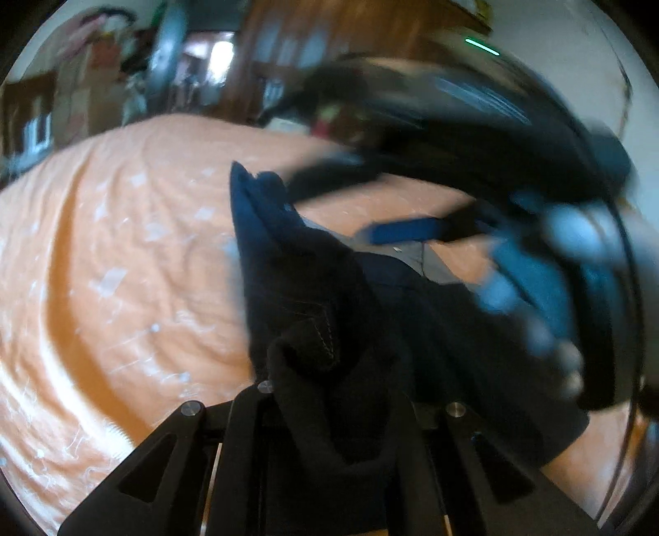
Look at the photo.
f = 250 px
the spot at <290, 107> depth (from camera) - 1331 mm
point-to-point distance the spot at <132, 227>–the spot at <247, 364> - 212 mm
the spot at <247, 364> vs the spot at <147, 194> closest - the spot at <247, 364>
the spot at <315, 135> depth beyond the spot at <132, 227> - 1238 mm
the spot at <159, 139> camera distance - 463 mm
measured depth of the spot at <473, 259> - 457 mm
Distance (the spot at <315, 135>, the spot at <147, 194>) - 1438 mm
